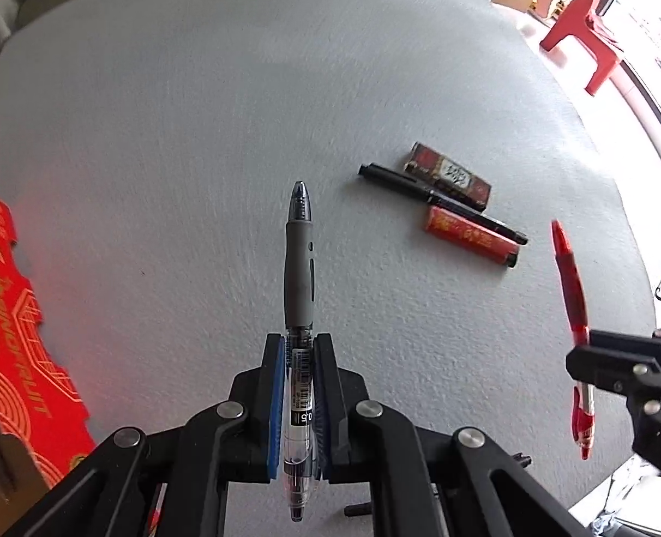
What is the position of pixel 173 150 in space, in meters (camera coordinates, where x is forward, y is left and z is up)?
(0.217, 0.115, 0.088)

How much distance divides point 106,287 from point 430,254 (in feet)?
0.718

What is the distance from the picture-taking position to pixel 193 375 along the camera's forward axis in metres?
0.182

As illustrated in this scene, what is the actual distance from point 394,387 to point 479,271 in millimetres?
99

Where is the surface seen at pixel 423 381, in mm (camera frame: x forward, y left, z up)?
(198, -59, -71)

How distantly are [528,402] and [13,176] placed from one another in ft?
1.545

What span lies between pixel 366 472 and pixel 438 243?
17.9 centimetres

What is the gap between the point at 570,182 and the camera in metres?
0.259

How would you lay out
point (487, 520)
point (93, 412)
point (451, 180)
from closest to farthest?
point (487, 520) → point (93, 412) → point (451, 180)

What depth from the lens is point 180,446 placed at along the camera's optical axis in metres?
0.061

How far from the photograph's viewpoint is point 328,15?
0.277 metres

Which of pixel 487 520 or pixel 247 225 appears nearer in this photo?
pixel 487 520

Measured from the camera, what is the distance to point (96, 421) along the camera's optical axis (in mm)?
164

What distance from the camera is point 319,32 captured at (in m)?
0.267

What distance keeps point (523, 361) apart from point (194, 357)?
22.4cm

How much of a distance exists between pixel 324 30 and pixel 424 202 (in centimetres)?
20.1

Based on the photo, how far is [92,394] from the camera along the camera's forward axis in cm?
16.8

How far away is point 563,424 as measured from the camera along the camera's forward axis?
0.658ft

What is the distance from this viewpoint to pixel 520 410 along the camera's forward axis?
0.200m

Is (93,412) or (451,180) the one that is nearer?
(93,412)

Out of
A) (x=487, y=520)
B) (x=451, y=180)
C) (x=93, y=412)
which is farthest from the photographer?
(x=451, y=180)

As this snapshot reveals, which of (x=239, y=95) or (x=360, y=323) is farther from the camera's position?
(x=239, y=95)

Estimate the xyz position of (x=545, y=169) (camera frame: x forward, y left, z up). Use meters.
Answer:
(0.258, -0.204, 0.090)
